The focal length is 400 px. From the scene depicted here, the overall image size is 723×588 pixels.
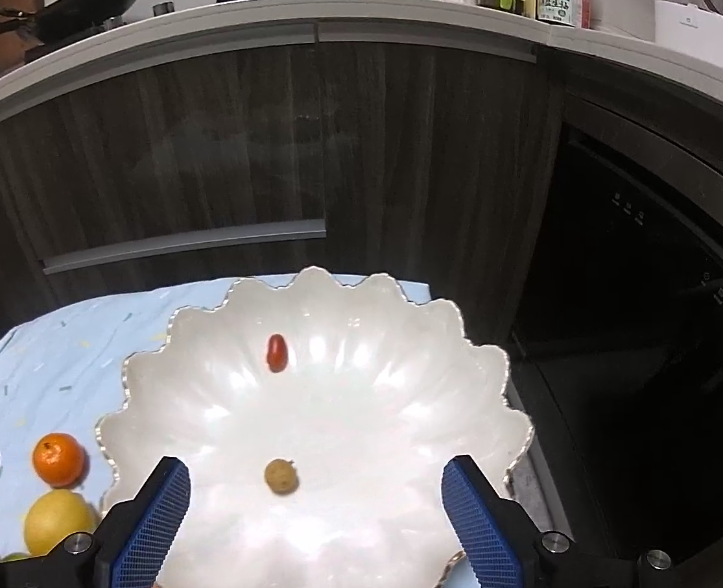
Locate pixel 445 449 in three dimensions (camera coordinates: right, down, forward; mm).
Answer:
(64, 111, 271)

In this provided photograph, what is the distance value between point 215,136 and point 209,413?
1.519ft

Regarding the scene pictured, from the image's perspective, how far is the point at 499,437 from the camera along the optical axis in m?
0.24

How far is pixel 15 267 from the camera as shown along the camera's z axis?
61.4 centimetres

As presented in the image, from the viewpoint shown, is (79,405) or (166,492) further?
(79,405)

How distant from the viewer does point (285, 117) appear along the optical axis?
580 millimetres

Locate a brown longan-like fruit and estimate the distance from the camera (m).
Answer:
(282,477), 0.240 m

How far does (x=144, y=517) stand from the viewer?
0.233 ft

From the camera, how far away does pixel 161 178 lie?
1.964 ft

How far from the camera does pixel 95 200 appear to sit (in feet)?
1.93

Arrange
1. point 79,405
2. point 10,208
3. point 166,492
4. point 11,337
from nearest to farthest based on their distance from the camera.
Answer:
point 166,492 → point 79,405 → point 11,337 → point 10,208

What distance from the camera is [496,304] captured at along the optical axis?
880mm

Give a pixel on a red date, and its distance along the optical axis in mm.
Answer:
(275, 353), 338 mm

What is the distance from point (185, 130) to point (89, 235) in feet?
0.93

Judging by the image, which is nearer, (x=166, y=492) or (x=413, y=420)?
(x=166, y=492)

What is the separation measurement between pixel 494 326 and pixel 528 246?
23.7 cm

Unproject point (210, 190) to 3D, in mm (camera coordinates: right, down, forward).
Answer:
(-250, -183, 630)

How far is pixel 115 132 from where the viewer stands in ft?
1.74
